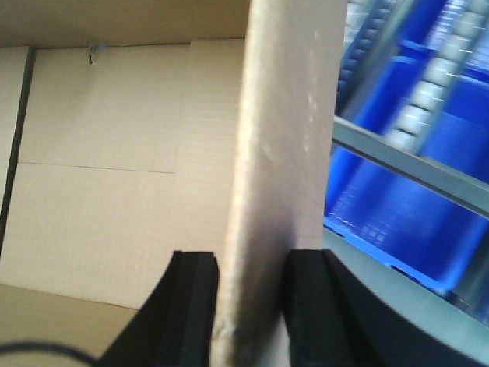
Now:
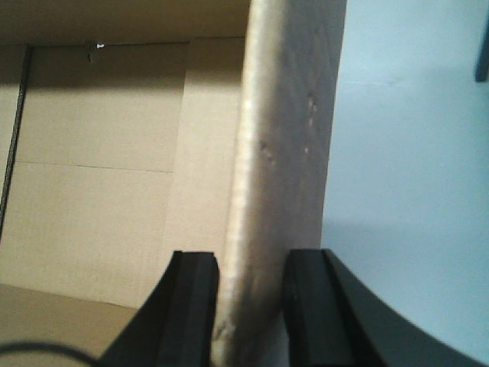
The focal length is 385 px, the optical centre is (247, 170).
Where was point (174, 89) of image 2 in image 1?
[175, 90]
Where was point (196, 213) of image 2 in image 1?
[197, 213]
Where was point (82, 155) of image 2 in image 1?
[84, 155]
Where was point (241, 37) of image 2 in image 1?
[242, 38]
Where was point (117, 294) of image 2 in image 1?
[119, 294]
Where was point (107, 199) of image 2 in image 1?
[109, 200]
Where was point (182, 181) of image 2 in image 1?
[183, 182]
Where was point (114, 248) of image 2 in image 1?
[116, 248]
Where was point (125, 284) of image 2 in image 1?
[126, 284]
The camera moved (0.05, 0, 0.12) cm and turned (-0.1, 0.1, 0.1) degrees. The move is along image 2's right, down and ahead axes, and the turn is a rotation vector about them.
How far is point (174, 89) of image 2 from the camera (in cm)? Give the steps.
Match in image 1: (175, 90)
Lens distortion: small
Corrected for the turn = (175, 90) rotated by (0.1, -0.1, -0.1) degrees = (174, 89)
Parallax in x = 174 - 174 = 0 px, too small to triangulate
Depth by eye ≈ 36.6 cm
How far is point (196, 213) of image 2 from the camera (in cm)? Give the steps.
Match in image 1: (197, 213)
Lens distortion: small
Corrected for the turn = (197, 213) rotated by (0.1, -0.1, -0.1) degrees = (196, 212)
Parallax in y = 212 - 213 = -1 px, too small to triangulate
Depth by eye ≈ 33.3 cm
